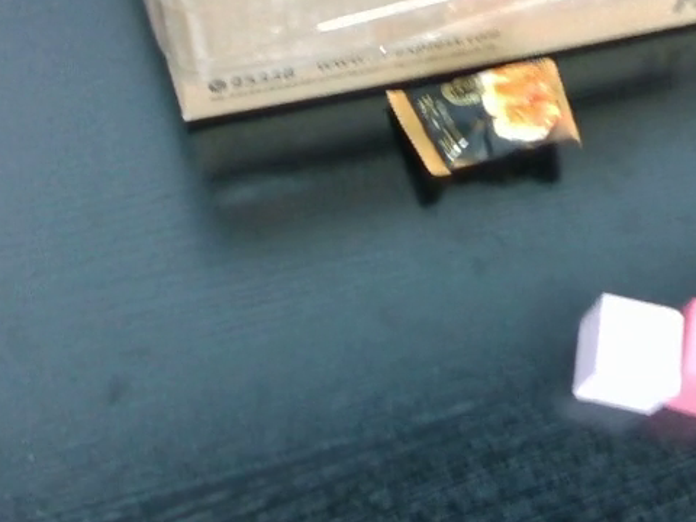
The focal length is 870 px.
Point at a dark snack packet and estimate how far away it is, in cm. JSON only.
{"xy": [474, 119], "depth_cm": 42.8}
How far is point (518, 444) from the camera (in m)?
0.382
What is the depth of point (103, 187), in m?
0.398
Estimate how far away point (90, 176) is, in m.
0.399
